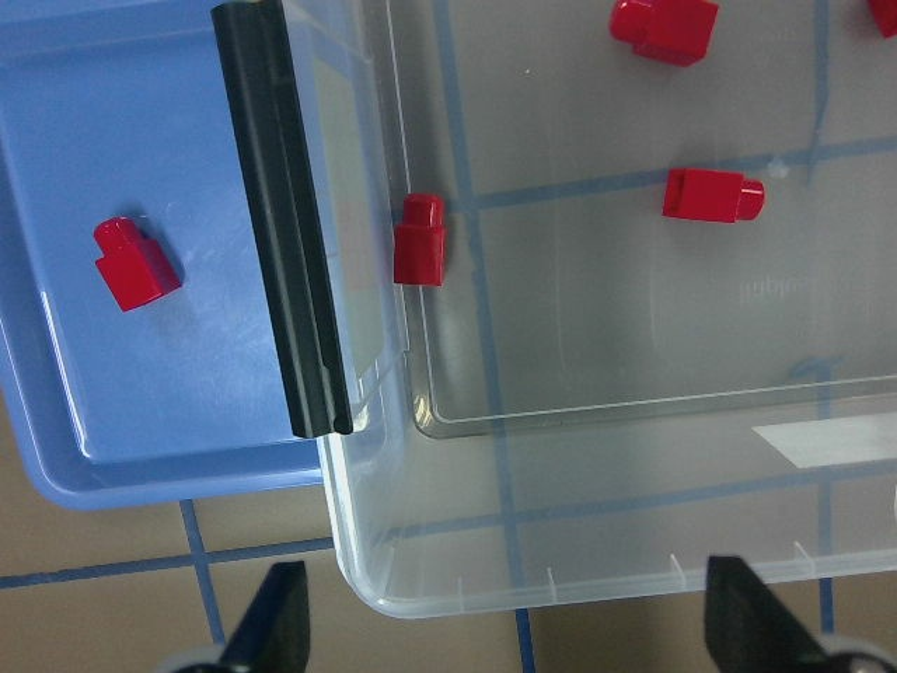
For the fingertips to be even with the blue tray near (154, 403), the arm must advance 0.301 m.
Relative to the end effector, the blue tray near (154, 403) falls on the left.
